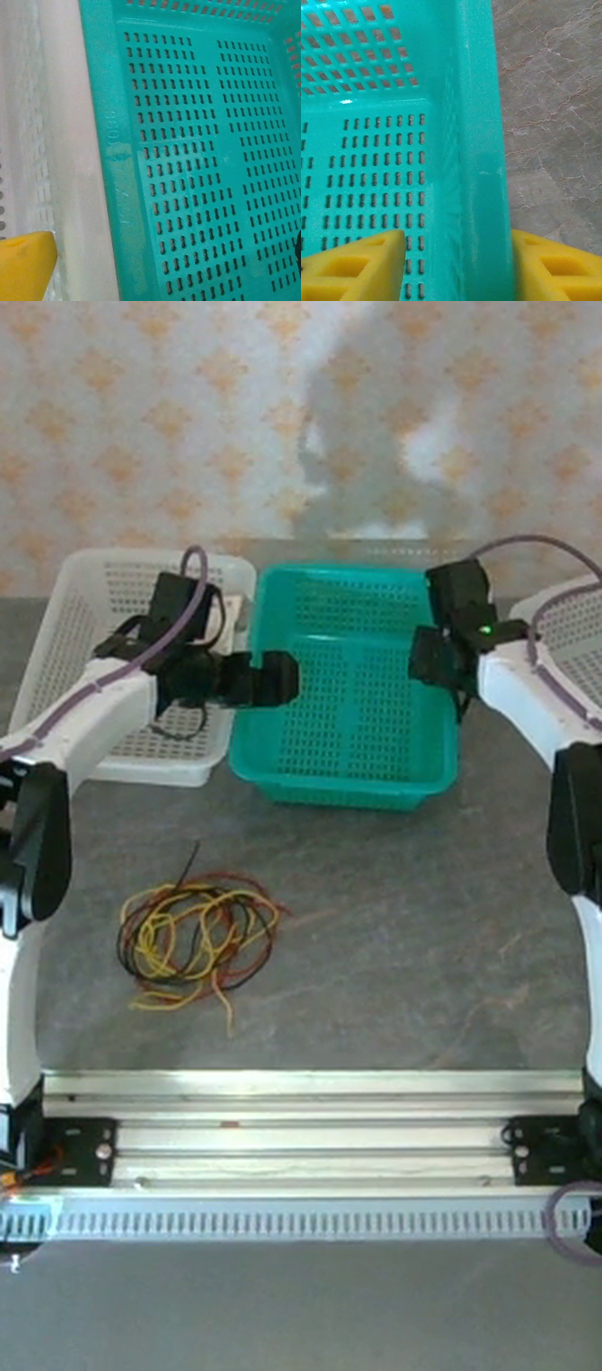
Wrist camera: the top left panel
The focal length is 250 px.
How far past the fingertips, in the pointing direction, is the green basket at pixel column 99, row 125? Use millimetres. 13 mm.
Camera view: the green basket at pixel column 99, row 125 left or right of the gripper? Left.
